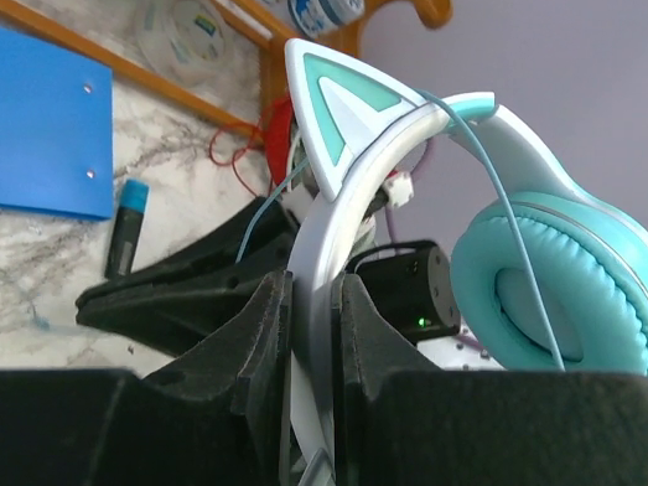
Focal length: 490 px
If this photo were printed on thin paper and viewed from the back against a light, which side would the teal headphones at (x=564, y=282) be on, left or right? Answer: left
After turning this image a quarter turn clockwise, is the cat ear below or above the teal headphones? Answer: above
